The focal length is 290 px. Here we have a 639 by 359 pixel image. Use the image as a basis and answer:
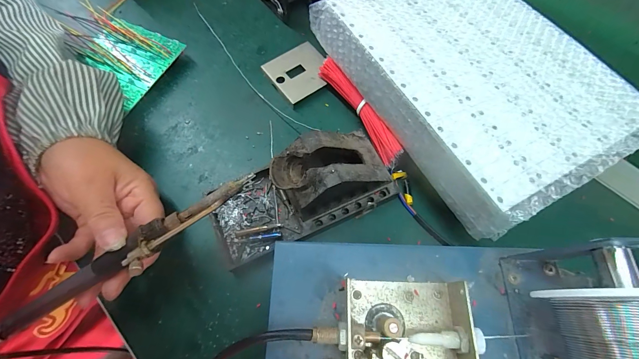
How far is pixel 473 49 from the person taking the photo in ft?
0.890

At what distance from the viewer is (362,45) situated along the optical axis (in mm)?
253

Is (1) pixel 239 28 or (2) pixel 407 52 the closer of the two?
(2) pixel 407 52

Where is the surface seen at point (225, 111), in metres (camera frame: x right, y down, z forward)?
(-0.101, -0.073, 0.314)

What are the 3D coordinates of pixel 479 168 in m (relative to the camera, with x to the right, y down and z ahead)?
(0.113, -0.008, 0.205)

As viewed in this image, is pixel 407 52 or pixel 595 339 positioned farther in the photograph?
pixel 407 52

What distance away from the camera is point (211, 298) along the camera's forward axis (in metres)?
0.238

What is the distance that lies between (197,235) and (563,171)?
0.293m

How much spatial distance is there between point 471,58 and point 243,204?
246 mm

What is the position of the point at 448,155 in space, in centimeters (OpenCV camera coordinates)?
(9.4, -1.8, 21.2)

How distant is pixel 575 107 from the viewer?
9.93 inches

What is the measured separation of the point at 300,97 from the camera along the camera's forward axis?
0.308 m

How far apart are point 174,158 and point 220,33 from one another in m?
0.170

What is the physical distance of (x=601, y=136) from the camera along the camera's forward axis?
0.238 meters

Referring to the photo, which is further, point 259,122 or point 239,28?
point 239,28

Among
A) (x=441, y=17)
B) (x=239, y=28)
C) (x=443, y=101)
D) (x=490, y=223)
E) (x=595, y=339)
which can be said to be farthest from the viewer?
(x=239, y=28)

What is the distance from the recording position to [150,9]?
371mm

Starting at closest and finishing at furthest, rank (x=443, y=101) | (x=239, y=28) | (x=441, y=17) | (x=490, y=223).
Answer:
(x=490, y=223) → (x=443, y=101) → (x=441, y=17) → (x=239, y=28)

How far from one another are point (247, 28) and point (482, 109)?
28.5 cm

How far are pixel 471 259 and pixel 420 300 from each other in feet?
0.140

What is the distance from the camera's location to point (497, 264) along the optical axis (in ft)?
0.594

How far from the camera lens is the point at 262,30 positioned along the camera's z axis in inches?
14.11

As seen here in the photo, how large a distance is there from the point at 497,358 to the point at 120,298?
0.876 feet
